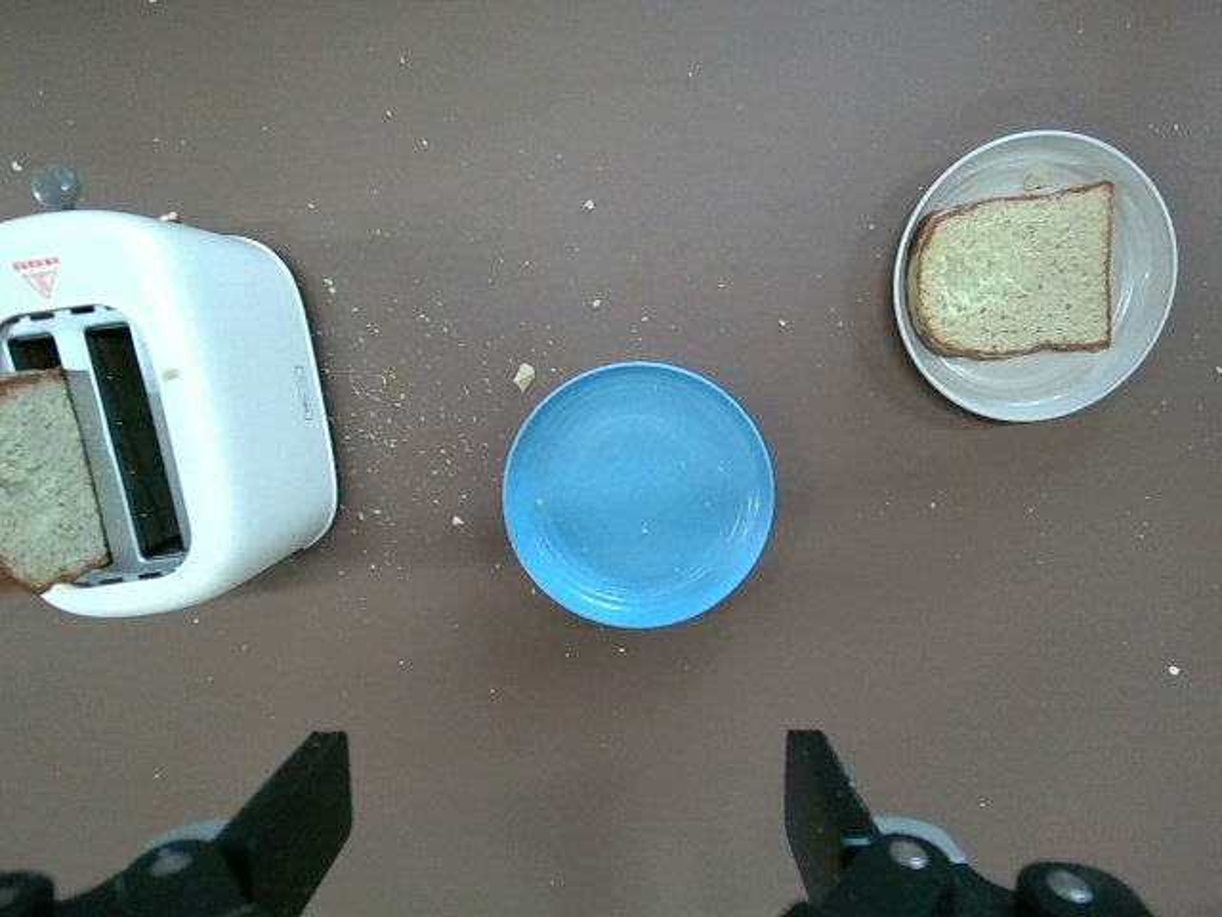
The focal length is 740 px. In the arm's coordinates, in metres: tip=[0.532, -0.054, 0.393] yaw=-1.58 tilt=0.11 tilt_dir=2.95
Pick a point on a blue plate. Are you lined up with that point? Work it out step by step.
Blue plate: at (640, 493)
Spot straight below the gripper: (613, 449)
Offset right in the image ≈ 0.019 m
Offset up in the image ≈ -0.035 m
Image right, in the arm's axes = (cos(yaw), sin(yaw)) = (cos(-1.58), sin(-1.58)) = (-0.009, -1.000)
Image up, in the arm's axes = (-sin(yaw), cos(yaw)) = (1.000, -0.009)
Move = offset right × image right + offset up × image up = 0.019 × (-0.009, -1.000) + (-0.035) × (1.000, -0.009) = (-0.035, -0.019) m
Target = tip + move = (0.532, -0.054) + (-0.035, -0.019) = (0.497, -0.073) m
Length of the move = √((-0.035)² + (-0.019)²) = 0.040 m
Lined up (within 0.02 m)? 0.040 ≥ 0.02, so no
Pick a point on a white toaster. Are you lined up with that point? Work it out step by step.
White toaster: at (210, 381)
Spot straight below the gripper: (613, 449)
Offset right in the image ≈ -0.215 m
Offset up in the image ≈ 0.066 m
Image right, in the arm's axes = (cos(yaw), sin(yaw)) = (cos(-1.58), sin(-1.58)) = (-0.009, -1.000)
Image up, in the arm's axes = (-sin(yaw), cos(yaw)) = (1.000, -0.009)
Move = offset right × image right + offset up × image up = -0.215 × (-0.009, -1.000) + 0.066 × (1.000, -0.009) = (0.068, 0.214) m
Target = tip + move = (0.532, -0.054) + (0.068, 0.214) = (0.600, 0.160) m
Length of the move = √(0.068² + 0.214²) = 0.225 m
Lined up (within 0.02 m)? 0.225 ≥ 0.02, so no
